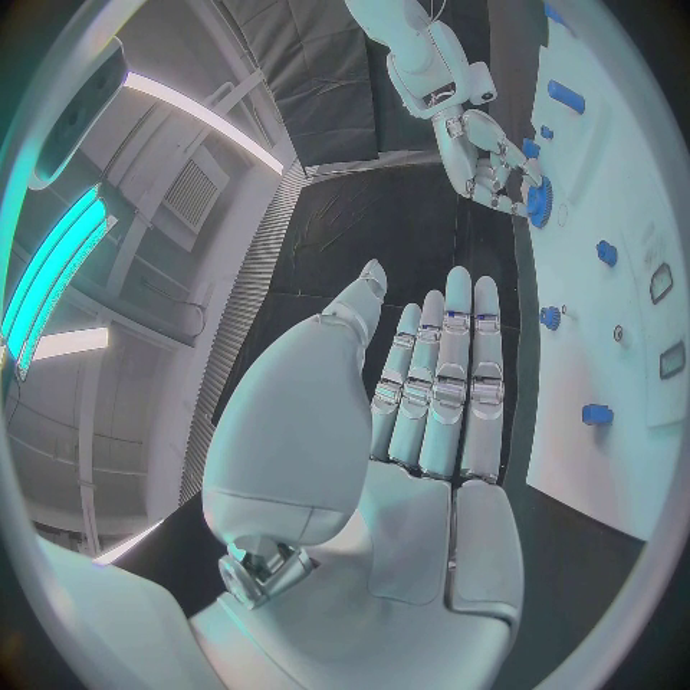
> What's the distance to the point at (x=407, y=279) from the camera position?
30.7 inches
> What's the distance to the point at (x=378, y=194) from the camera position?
38.4 inches
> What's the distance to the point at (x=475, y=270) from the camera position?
25.9 inches
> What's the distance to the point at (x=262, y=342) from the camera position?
41.3 inches
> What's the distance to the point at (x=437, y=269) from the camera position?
28.8 inches
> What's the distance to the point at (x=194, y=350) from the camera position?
55.0 inches
